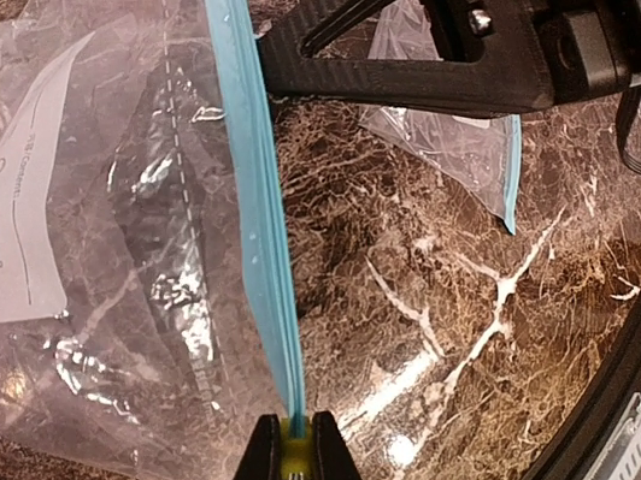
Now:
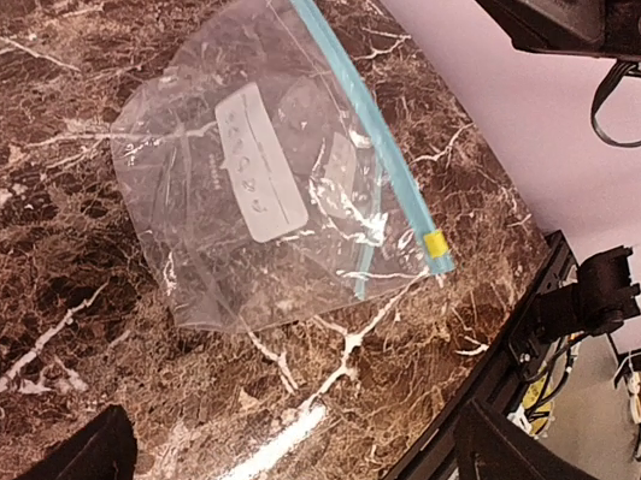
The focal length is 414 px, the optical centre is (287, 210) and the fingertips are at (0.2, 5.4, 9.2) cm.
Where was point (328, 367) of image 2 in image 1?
[479, 324]
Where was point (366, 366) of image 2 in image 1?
[522, 319]
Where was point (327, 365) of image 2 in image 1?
[478, 321]
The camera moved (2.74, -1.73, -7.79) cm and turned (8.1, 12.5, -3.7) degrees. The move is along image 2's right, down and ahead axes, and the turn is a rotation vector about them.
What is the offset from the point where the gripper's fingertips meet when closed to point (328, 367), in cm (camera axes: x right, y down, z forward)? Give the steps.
In image 1: (479, 324)
Lens distortion: too large to triangulate
Depth ≈ 30.6 cm
Right of the camera ≈ 3.2 cm
Down from the camera ≈ 12.2 cm
From the fingertips = (right, down, depth) - fingertips = (3.2, 12.2, 30.6) - (0.2, 5.4, 9.2) = (3.0, 6.8, 21.4) cm
Between the fingers? no
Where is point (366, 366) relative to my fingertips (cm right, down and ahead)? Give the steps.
In image 1: (522, 319)
Lens distortion: too large to triangulate
Depth ≈ 32.3 cm
Right of the camera ≈ 6.6 cm
Down from the camera ≈ 12.9 cm
From the fingertips = (right, down, depth) - fingertips = (6.6, 12.9, 32.3) - (0.2, 5.4, 9.2) = (6.4, 7.5, 23.1) cm
Between the fingers? no
